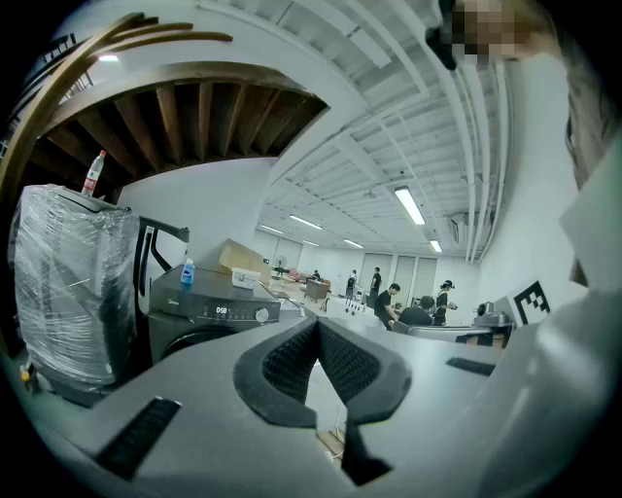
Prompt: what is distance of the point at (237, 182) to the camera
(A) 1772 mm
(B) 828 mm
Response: A

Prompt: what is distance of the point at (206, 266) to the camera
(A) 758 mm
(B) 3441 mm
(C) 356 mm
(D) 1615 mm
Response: D

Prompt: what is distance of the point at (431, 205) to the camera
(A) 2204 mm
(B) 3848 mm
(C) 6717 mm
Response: A

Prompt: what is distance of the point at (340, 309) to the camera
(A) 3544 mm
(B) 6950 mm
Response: A

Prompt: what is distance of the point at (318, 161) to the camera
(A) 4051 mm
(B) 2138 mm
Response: B

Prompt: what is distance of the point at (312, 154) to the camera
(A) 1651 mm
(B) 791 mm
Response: A

